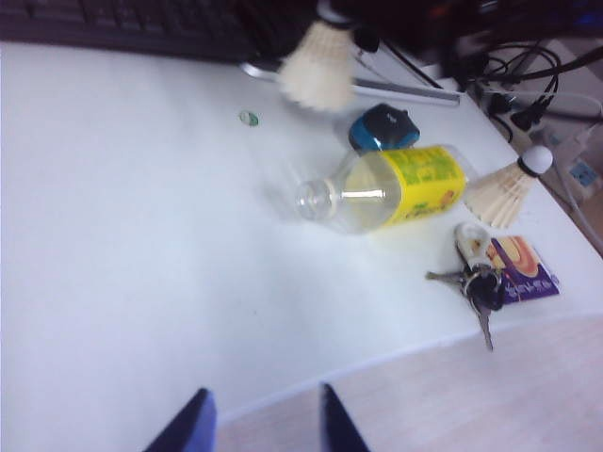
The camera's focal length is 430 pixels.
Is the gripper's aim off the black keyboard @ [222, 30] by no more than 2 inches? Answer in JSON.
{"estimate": false}

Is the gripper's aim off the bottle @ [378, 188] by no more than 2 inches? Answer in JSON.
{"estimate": false}

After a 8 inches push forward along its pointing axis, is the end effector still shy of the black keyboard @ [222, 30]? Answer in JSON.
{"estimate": true}

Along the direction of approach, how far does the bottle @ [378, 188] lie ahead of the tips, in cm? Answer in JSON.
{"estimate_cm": 23.5}

